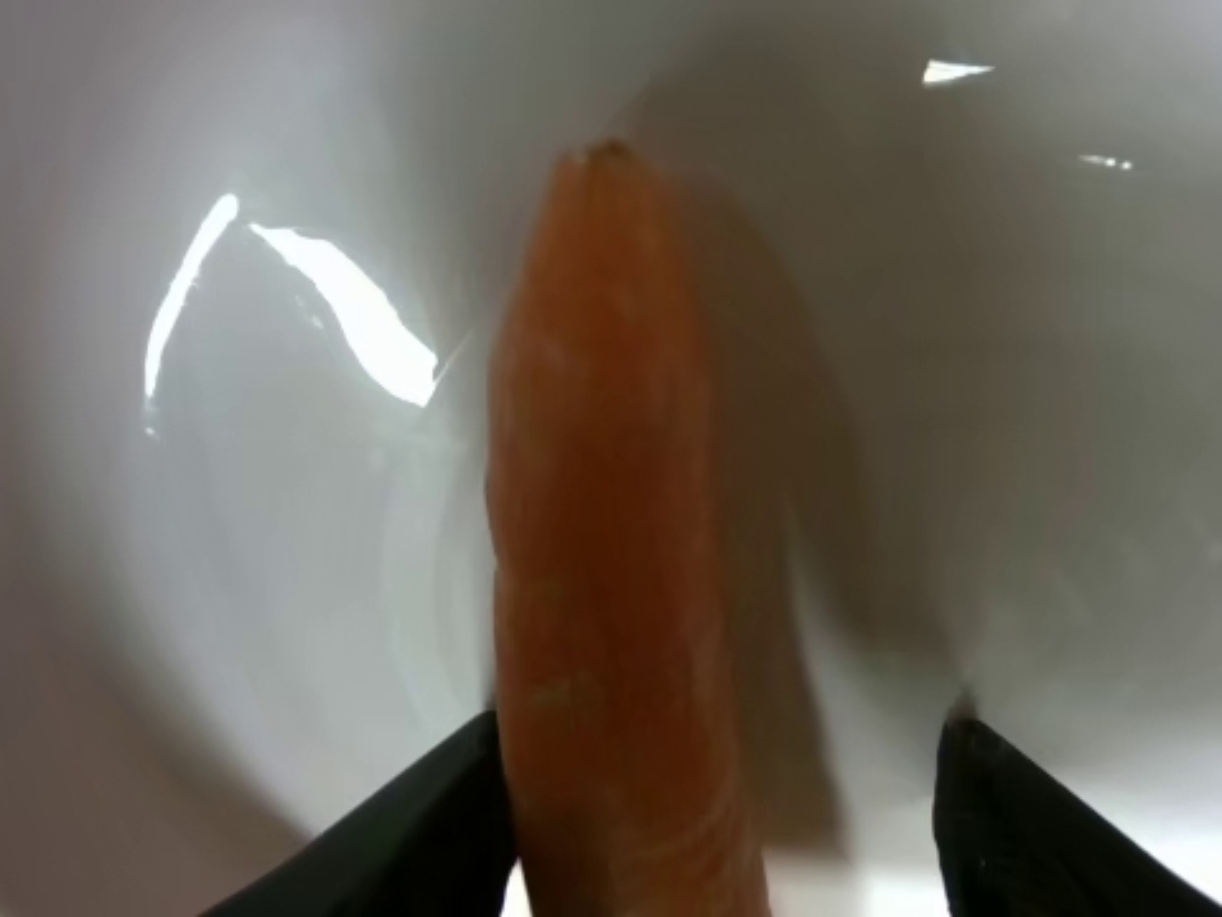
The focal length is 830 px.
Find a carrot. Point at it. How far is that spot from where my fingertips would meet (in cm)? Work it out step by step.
Where the fingertips would meet: at (725, 754), depth ≈ 9.5 cm
Carrot: at (632, 818), depth ≈ 7.8 cm
Ahead = object depth − fingertip depth = 7.8 − 9.5 = -1.7 cm
Right of the fingertips ≈ -0.9 cm
Down from the fingertips ≈ 0.0 cm
Straight-line distance = √(ahead² + right² + down²) = √((-1.7)² + (-0.9)² + 0.0²) = 1.9 cm
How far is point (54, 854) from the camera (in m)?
0.081
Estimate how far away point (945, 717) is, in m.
0.095
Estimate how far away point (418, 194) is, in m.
0.064
